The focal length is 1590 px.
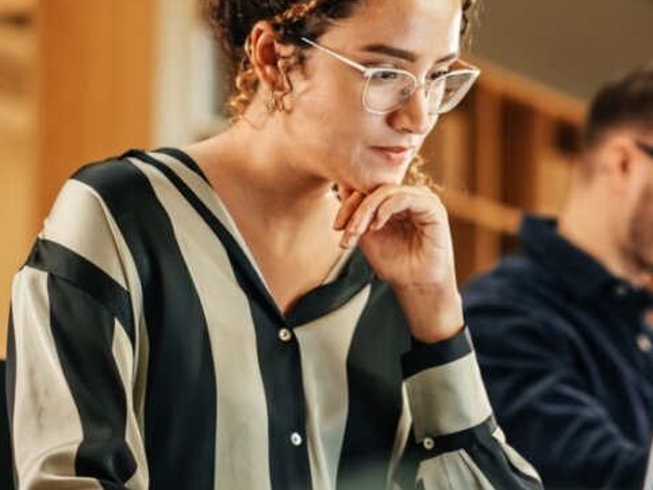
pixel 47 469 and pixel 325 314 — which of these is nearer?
pixel 47 469

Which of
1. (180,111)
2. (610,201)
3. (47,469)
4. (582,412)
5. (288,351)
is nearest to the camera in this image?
(47,469)

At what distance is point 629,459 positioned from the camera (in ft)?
7.07

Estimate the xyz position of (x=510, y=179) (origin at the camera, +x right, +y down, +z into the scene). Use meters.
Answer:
(0.66, -0.23, 5.66)

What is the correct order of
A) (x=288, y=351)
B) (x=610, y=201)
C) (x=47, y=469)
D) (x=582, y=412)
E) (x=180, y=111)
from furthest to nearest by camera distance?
(x=180, y=111) > (x=610, y=201) > (x=582, y=412) > (x=288, y=351) > (x=47, y=469)

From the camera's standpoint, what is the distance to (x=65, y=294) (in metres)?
1.38

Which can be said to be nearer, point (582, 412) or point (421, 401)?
point (421, 401)

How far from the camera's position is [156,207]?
1497 mm

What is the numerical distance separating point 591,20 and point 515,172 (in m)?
1.47

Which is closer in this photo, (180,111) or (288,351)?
(288,351)

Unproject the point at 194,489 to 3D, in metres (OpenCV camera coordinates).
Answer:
(-0.12, 0.23, 1.48)

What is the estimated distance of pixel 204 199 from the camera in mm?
1544

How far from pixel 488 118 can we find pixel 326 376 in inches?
156

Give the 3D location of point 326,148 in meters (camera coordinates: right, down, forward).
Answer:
(0.00, -0.10, 1.57)

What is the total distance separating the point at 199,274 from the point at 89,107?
280 centimetres

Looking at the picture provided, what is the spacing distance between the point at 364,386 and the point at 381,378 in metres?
0.02

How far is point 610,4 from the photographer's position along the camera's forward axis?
705cm

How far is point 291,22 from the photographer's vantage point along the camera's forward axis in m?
1.61

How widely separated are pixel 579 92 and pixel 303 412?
5.38 m

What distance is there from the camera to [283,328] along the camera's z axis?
1.55 metres

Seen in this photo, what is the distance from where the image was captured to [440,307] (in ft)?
5.26

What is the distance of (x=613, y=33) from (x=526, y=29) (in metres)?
0.88

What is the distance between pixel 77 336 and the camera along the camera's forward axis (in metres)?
1.36
